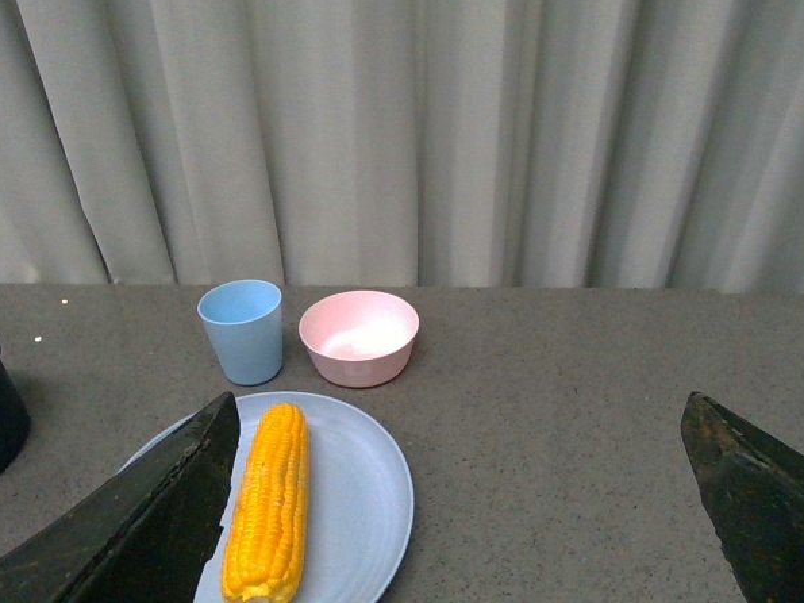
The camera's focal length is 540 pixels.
**Question:** With equal real widths, which would appear narrower in the image: the corn near (262, 565) or the blue cup near (247, 360)?
**Answer:** The blue cup

**Question:** Which way should I slide the crop box to centre the blue cup near (247, 360), left or right?
**Answer:** Left

**Question:** When rendering a z-buffer whose values increase with distance from the camera, which has the larger value, the corn near (262, 565) or the blue cup near (247, 360)?
**Answer:** The blue cup

